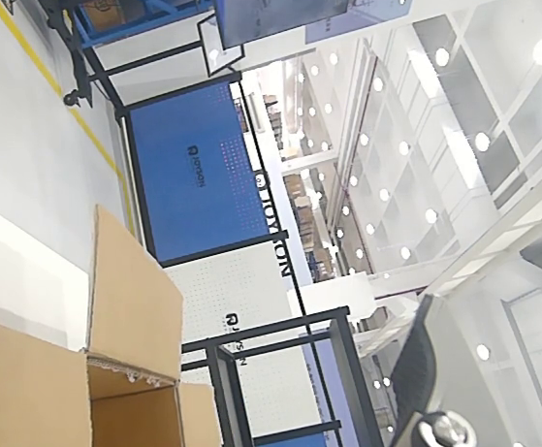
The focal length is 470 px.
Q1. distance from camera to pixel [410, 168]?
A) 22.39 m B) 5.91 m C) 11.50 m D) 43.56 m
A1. B) 5.91 m

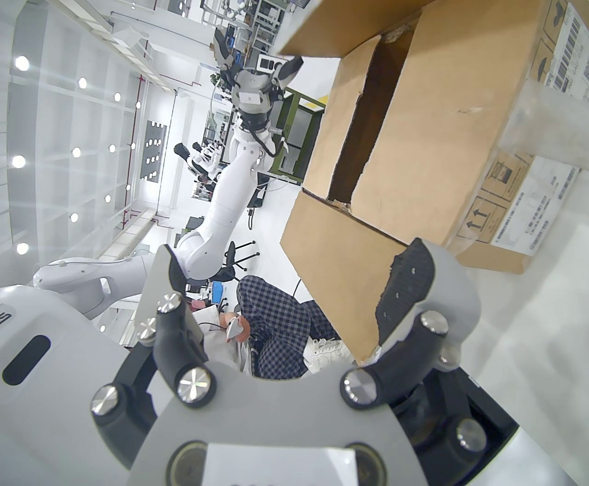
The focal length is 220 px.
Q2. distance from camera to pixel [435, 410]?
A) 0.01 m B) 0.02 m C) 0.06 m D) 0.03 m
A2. C) 0.06 m

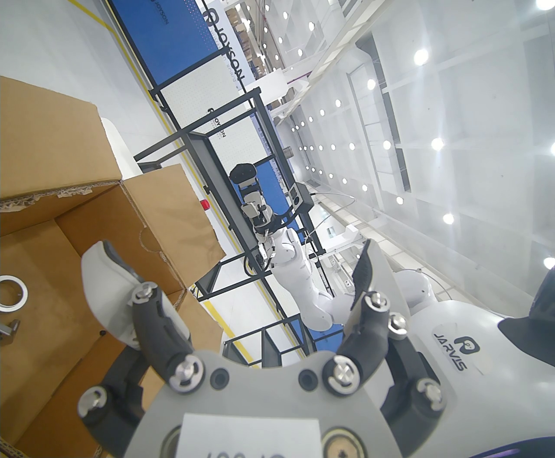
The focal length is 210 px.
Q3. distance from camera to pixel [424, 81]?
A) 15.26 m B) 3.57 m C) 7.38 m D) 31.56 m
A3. B) 3.57 m

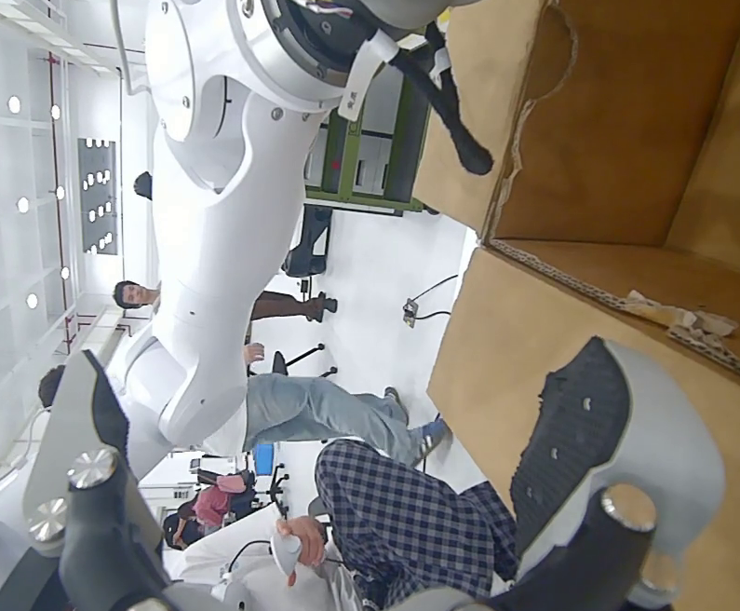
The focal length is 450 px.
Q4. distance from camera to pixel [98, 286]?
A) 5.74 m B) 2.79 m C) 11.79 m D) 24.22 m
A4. A) 5.74 m

